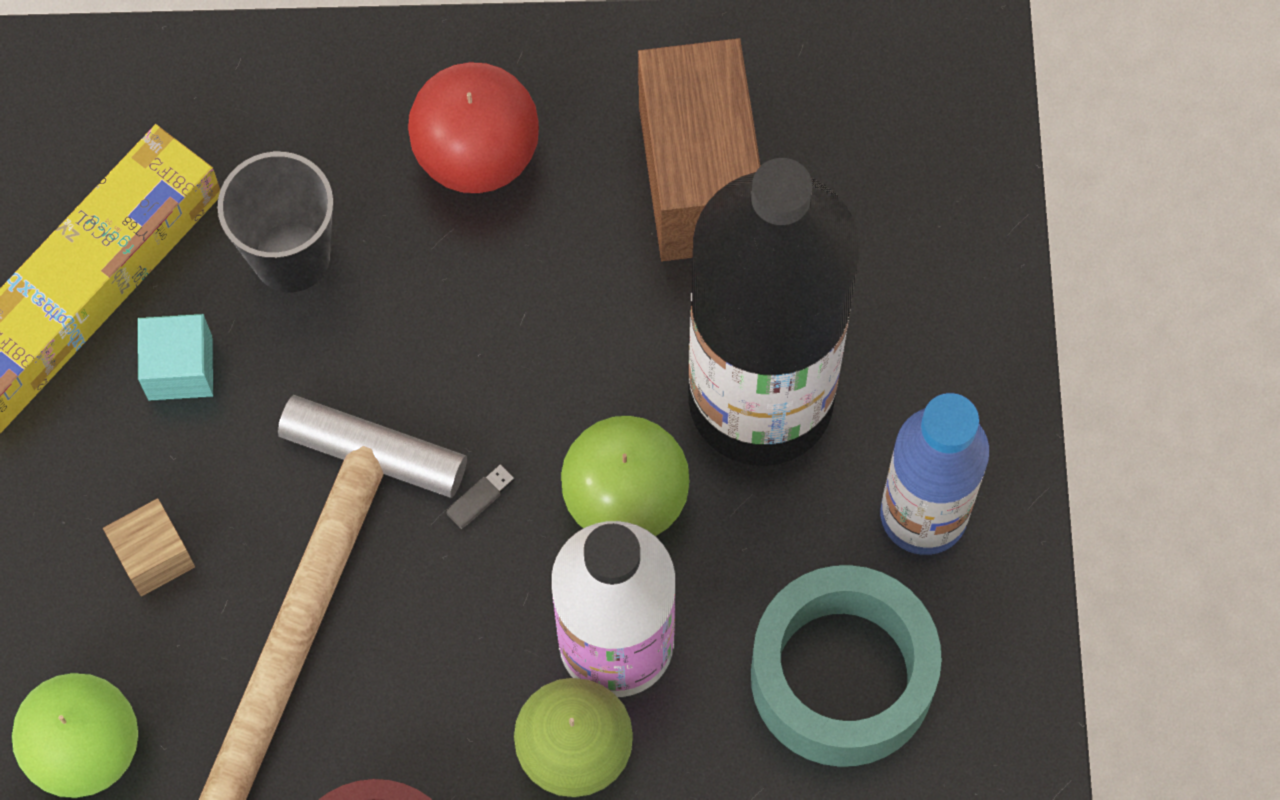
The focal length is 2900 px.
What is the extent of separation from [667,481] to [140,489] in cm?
32.0

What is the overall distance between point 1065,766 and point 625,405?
336 mm

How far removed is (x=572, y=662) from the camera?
1649 millimetres

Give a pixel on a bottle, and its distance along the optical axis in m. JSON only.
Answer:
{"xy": [769, 312], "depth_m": 1.506}

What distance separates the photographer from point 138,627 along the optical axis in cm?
169.8

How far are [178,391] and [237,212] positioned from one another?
11.3cm

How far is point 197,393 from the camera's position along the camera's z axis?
1739 mm

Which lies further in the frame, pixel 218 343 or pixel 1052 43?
pixel 1052 43

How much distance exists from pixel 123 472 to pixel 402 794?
275 mm

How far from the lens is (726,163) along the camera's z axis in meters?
1.709

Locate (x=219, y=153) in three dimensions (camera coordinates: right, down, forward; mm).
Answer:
(-261, -153, 1801)

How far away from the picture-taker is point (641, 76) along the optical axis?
5.697 ft

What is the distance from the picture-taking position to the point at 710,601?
1.702 m

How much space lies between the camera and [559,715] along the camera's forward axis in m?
1.616

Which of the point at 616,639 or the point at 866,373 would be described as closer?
the point at 616,639

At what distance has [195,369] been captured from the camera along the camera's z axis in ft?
5.614

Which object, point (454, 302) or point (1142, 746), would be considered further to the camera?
point (1142, 746)

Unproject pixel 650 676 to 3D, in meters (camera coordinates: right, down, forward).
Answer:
(0.006, 0.159, 1.663)
